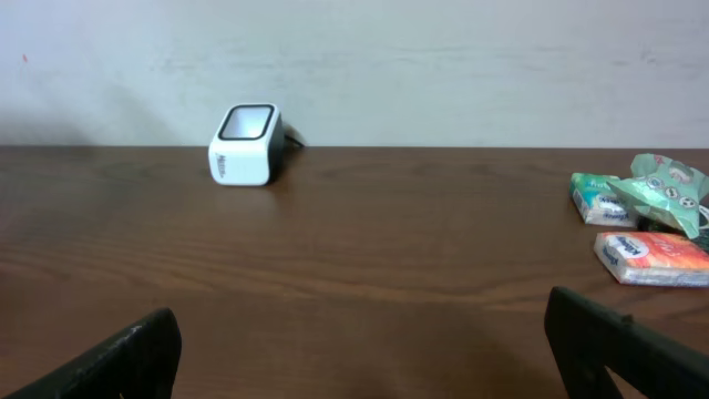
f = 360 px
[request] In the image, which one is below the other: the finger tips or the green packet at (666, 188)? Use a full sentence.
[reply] In the image, the finger tips are below the green packet at (666, 188).
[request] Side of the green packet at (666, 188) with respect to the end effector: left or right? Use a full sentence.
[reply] Compared with the jaws, the green packet at (666, 188) is off to the right.
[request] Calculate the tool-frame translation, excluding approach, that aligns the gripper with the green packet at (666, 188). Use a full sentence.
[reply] Aligning the claw with the green packet at (666, 188) in gripper coordinates takes 30.1 centimetres to the right and 6.3 centimetres down.
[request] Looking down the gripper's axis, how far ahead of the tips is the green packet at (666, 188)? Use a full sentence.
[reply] Along the tool axis, the green packet at (666, 188) sits beyond the tool tip by 24.5 centimetres.
